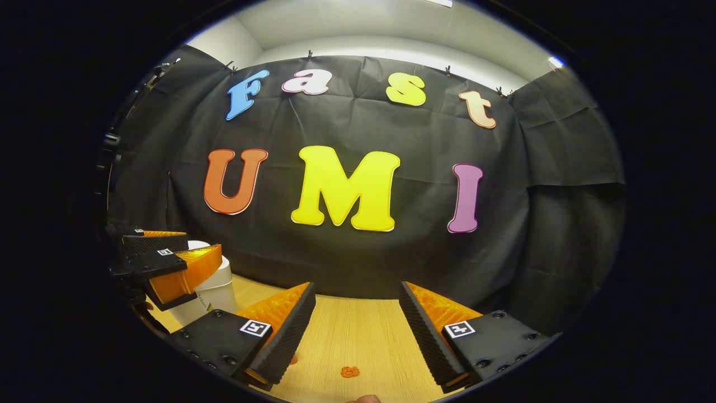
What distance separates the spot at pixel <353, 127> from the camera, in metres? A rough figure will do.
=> 0.60 m.
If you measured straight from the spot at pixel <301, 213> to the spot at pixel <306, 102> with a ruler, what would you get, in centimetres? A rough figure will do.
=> 51 cm.
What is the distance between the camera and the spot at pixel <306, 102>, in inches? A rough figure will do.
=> 23 in.
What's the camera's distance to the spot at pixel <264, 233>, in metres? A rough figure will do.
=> 0.58 m.
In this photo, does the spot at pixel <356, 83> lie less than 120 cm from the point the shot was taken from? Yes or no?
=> Yes.
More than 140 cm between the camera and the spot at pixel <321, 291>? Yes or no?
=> No.
